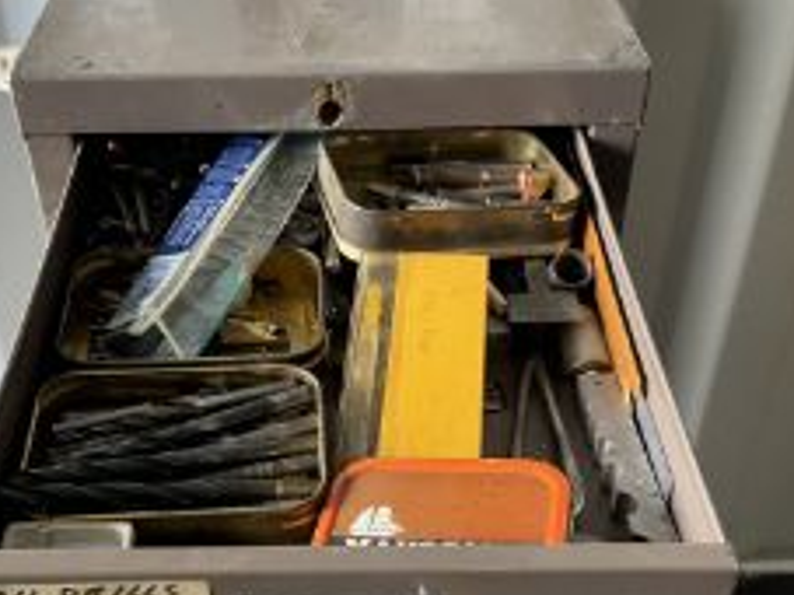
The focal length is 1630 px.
I want to know how far the bundle of drill bits near x=176, y=453 is from the rusty metal tin near x=445, y=222. Round it.
Answer: Somewhere around 16 cm.
I want to know how far the orange plastic container near x=445, y=502 is from point x=344, y=40. Round it.
Answer: Somewhere around 21 cm.
I want to know how far point x=379, y=390 is from point x=131, y=222. Round it.
Answer: Somewhere around 15 cm.
From the camera's point of view, is the bundle of drill bits near x=176, y=453 more than 39 cm away?
Answer: yes
Find which of the orange plastic container near x=445, y=502 and the rusty metal tin near x=445, y=222 lies farther from the camera.
Answer: The rusty metal tin is the more distant one.
Work out how far point x=344, y=40 is from the camera's viewpoint. Round it.
Answer: That's 66 cm.
